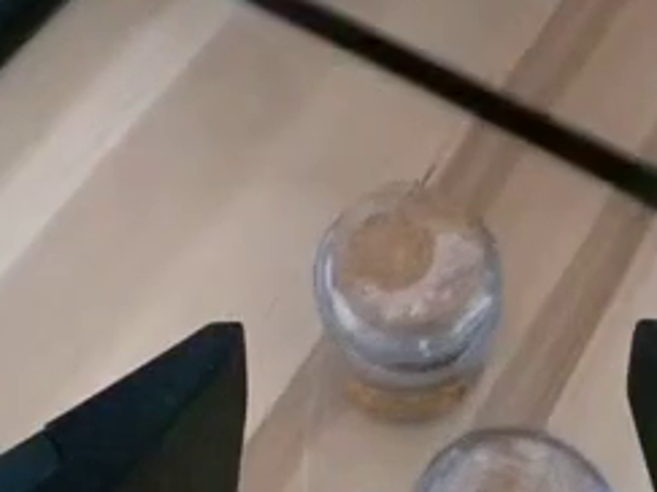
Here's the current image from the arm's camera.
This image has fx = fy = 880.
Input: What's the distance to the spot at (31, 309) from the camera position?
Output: About 244 mm.
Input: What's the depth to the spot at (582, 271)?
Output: About 232 mm.
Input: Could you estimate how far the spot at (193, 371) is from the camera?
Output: About 90 mm.
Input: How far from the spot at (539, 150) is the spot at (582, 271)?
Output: About 39 mm.
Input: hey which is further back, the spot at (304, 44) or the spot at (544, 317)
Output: The spot at (304, 44).
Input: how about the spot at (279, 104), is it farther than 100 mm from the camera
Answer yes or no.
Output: Yes.
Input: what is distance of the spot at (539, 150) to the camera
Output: About 249 mm.
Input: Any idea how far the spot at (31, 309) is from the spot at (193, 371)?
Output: About 169 mm.
